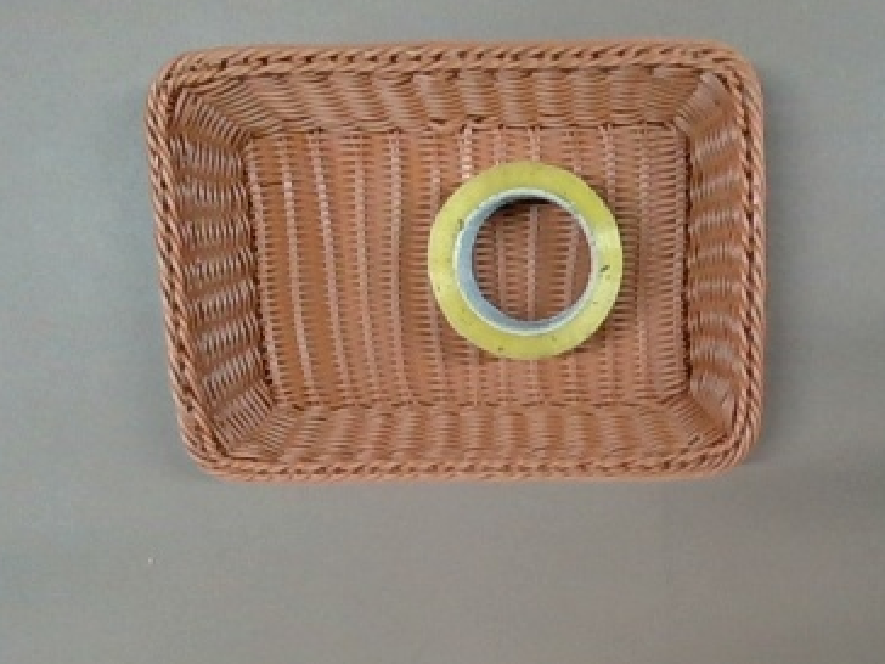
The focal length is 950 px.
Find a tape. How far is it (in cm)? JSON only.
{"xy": [509, 336], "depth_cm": 55.0}
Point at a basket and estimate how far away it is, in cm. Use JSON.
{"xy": [302, 161], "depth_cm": 58.1}
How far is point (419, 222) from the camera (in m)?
0.59
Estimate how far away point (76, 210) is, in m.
0.59
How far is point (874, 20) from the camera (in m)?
0.57
